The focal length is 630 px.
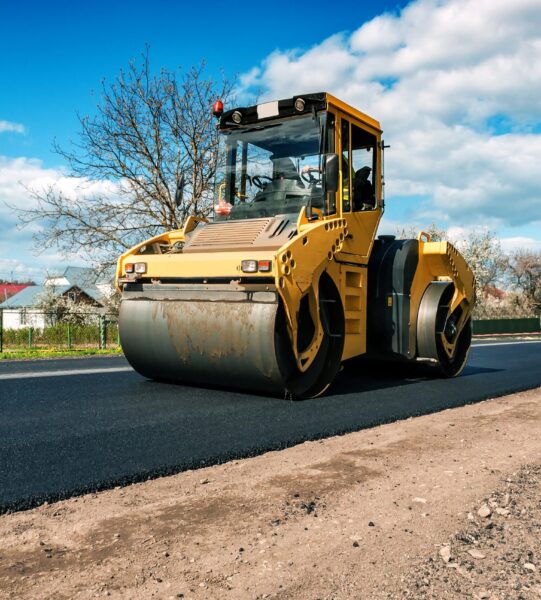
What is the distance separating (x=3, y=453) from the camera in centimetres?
402

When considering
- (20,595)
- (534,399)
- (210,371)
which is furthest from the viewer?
(534,399)

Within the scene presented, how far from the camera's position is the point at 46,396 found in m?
6.17

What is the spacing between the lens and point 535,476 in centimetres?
404

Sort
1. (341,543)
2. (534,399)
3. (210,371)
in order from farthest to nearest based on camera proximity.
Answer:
(534,399) → (210,371) → (341,543)

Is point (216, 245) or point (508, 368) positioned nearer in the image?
point (216, 245)

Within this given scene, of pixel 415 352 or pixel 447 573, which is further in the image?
pixel 415 352

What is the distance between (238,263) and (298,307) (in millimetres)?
682

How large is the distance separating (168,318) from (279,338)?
4.00 ft

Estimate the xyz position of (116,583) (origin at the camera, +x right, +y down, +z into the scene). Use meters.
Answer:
(-0.57, 1.06, 2.35)

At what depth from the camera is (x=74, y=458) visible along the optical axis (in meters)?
3.96

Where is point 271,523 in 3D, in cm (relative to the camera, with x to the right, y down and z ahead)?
(0, 106, 301)

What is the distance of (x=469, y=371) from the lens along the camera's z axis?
1012cm

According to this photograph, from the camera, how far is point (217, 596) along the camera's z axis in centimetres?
227

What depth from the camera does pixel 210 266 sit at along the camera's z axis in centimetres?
596

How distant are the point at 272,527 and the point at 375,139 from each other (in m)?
5.52

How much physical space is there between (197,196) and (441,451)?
14.2 m

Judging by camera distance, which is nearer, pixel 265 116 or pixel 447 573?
pixel 447 573

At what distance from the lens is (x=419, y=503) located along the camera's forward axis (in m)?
3.39

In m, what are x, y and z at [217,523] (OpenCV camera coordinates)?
(-0.25, 1.06, 3.00)

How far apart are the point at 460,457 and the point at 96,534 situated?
2.67 metres

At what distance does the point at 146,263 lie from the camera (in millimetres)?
6426

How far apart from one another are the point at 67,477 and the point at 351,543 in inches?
67.1
